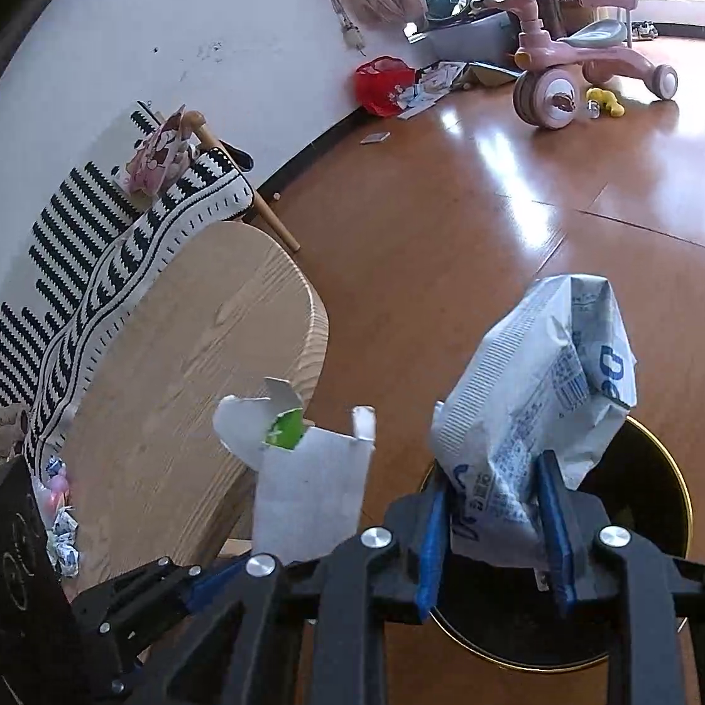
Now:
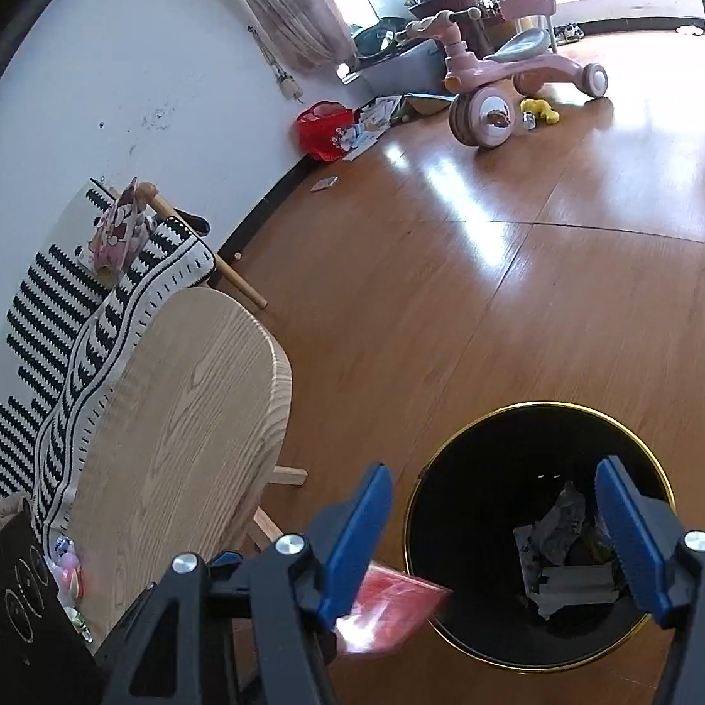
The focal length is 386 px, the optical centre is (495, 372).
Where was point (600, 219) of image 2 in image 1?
[649, 220]
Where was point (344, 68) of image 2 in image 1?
[411, 27]
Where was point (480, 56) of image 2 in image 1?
[554, 37]
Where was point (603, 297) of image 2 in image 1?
[641, 299]
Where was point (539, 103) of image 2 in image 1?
[606, 94]
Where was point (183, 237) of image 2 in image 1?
[225, 170]
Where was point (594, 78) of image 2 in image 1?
[665, 80]
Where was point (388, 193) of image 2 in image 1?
[439, 157]
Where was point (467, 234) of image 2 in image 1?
[513, 211]
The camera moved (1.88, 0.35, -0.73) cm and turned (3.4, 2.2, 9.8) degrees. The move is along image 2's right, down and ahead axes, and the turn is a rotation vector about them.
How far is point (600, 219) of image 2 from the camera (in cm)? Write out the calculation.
In image 1: (649, 220)
Lens distortion: too large to triangulate
Depth by eye ≈ 81.4 cm
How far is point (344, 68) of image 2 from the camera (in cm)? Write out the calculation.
In image 1: (411, 27)
Lens distortion: too large to triangulate
Depth by eye ≈ 168.6 cm
